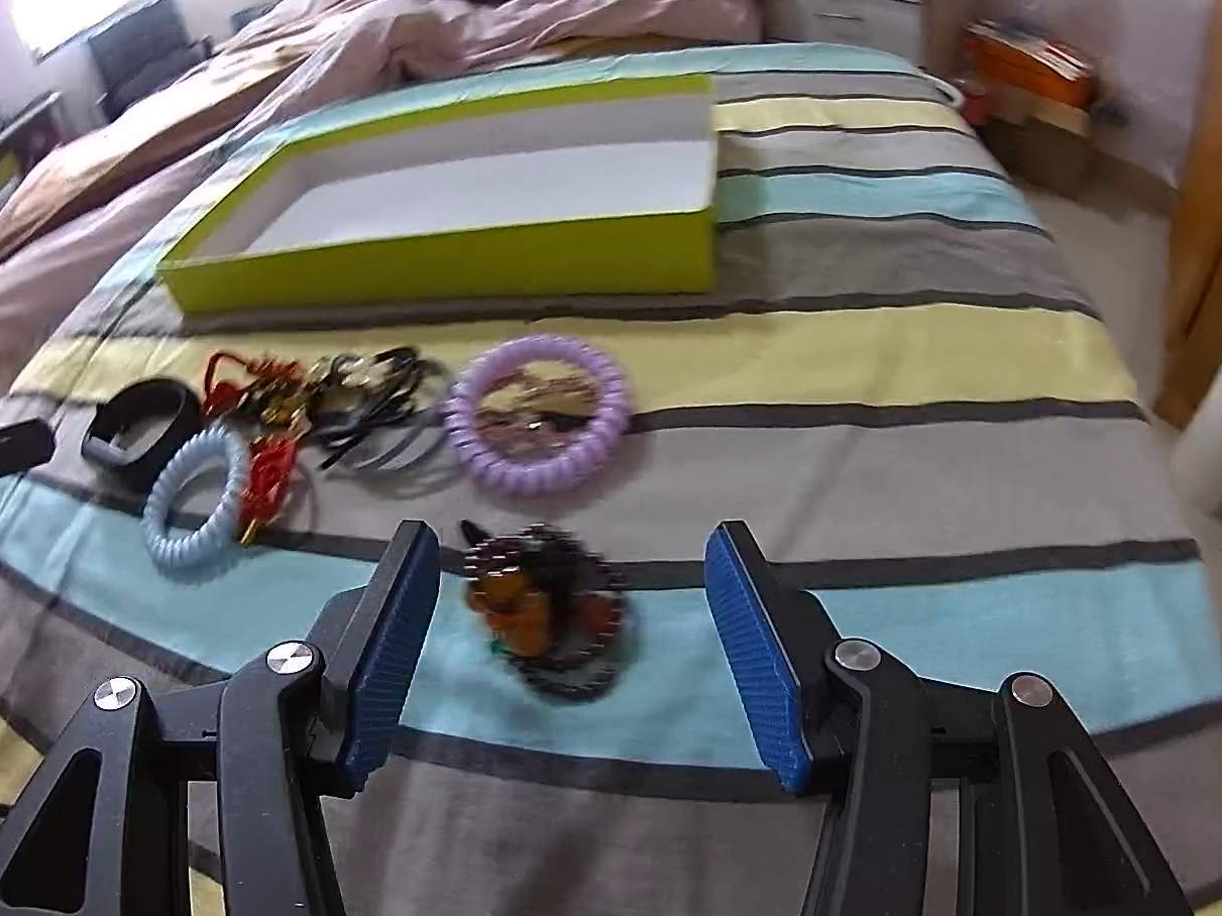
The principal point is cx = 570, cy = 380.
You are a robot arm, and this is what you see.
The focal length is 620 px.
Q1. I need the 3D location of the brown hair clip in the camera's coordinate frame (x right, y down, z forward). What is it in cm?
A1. (-0.4, 5.1, 13.0)

